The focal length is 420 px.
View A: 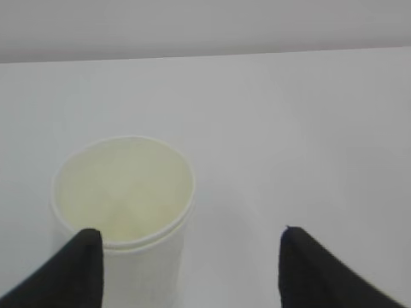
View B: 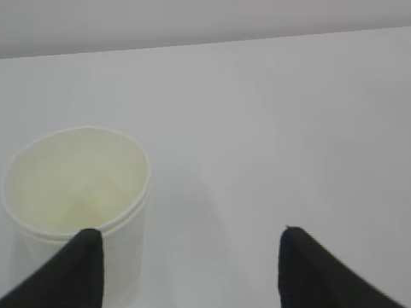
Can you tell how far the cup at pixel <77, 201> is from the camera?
230 millimetres
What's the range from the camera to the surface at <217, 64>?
469 millimetres
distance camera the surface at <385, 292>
257 millimetres
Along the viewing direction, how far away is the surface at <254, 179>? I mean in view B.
325 millimetres
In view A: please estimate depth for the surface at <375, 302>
83 millimetres
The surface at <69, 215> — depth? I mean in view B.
229 millimetres
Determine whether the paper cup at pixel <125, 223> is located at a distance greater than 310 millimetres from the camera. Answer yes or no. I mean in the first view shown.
no
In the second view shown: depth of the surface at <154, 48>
491 millimetres
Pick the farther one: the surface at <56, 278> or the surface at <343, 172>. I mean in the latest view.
the surface at <343, 172>
